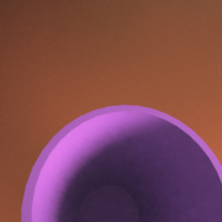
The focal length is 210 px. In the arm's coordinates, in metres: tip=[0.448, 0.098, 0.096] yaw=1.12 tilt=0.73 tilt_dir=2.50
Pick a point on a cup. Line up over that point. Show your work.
Cup: pixel (127, 172)
Where the gripper would land, going straight down: (120, 217)
Error right in the image ≈ 0.001 m
Error up in the image ≈ 0.025 m
Image right, in the arm's axes = (cos(yaw), sin(yaw)) = (cos(1.12), sin(1.12)) = (0.436, 0.900)
Image up, in the arm's axes = (-sin(yaw), cos(yaw)) = (-0.900, 0.436)
Move = error right * image right + error up * image up = 0.001 * (0.436, 0.900) + 0.025 * (-0.900, 0.436) = (-0.022, 0.012) m
New position = tip + move = (0.448, 0.098) + (-0.022, 0.012) = (0.426, 0.110) m
Distance to move = sqrt((-0.022)^2 + 0.012^2) = 0.025 m
Lined up to begin with (within 0.02 m)? 0.025 >= 0.02, so no
